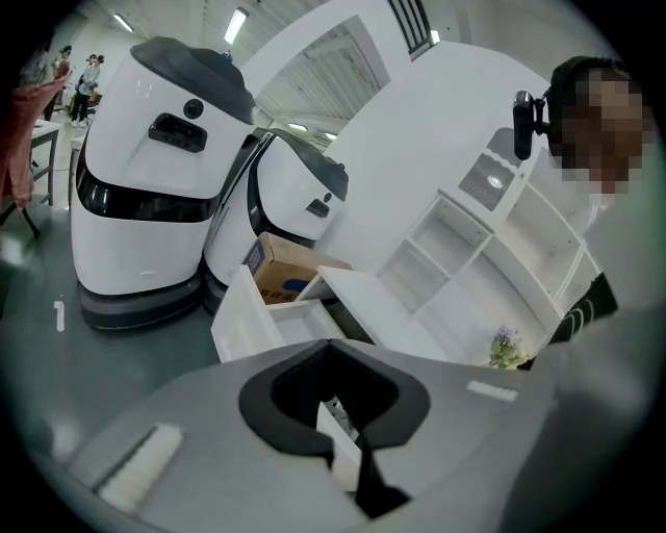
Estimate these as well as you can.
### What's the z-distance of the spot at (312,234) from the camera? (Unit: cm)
The depth is 90.7 centimeters.

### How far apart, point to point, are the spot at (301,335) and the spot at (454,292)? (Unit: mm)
I'd say 790 millimeters.

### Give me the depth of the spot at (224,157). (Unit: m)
0.412 meters or so.

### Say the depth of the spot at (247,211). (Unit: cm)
64.0 centimeters or so.

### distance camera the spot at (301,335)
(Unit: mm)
It's roughly 452 millimeters from the lens.

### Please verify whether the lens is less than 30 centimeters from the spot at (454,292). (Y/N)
N

